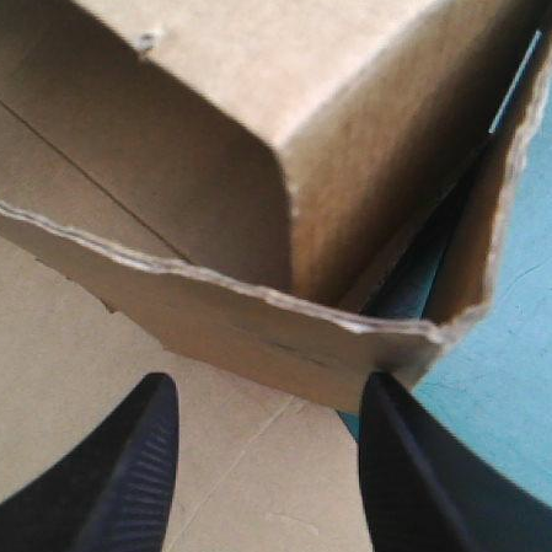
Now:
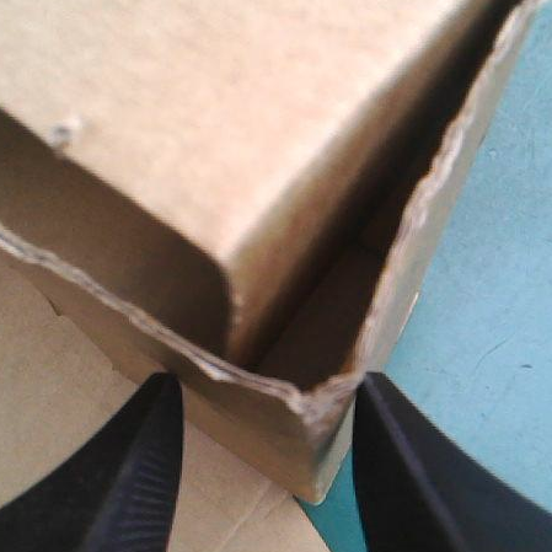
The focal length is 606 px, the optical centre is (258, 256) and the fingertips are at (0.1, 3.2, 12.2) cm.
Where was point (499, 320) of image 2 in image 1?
[535, 245]
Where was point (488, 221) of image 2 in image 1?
[534, 150]
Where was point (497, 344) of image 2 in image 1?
[531, 267]
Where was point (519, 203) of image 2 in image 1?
out of view
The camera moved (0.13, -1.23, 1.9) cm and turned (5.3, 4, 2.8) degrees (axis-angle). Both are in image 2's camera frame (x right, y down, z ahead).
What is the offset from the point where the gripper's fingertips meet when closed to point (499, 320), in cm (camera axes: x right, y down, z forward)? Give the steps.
In image 1: (535, 245)
Lens distortion: small
Without the rotation = (535, 245) rotated by (-5.3, -4, -2.8) degrees = (486, 288)
Disparity in y = 288 - 320 = -32 px
Pixels from centre = 288 - 256 = 32 px
Depth = (focal length · move down - pixels from centre · move ahead) / disparity = (606 · (-1.23) - 32 · 1.9) / (-32) = (-745.38 - 60.8) / (-32) = -806.18 / (-32) = 25.2 cm
Right of the camera = (x - centre x) · depth / focal length = (499 - 258) · 25.2 / 606 = 10.0 cm
Down from the camera = (y - centre y) · depth / focal length = (320 - 256) · 25.2 / 606 = 2.7 cm
Offset = (right, down, depth) - fingertips = (10.0, 2.7, 25.2) - (0.1, 3.2, 12.2) = (9.9, -0.5, 13.0) cm
Would the fingertips close on that exact spot? no
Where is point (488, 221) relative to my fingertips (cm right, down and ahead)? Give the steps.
In image 1: (534, 150)
Lens distortion: small
Without the rotation = (534, 150) rotated by (-5.3, -4, -2.8) degrees = (477, 197)
Disparity in y = 197 - 221 = -24 px
Pixels from centre = 197 - 256 = -59 px
Depth = (focal length · move down - pixels from centre · move ahead) / disparity = (606 · (-1.23) - (-59) · 1.9) / (-24) = (-745.38 - (-112.1)) / (-24) = -633.28 / (-24) = 26.4 cm
Right of the camera = (x - centre x) · depth / focal length = (488 - 258) · 26.4 / 606 = 10.0 cm
Down from the camera = (y - centre y) · depth / focal length = (221 - 256) · 26.4 / 606 = -1.5 cm
Offset = (right, down, depth) - fingertips = (10.0, -1.5, 26.4) - (0.1, 3.2, 12.2) = (9.9, -4.7, 14.2) cm
Would the fingertips close on that exact spot? no
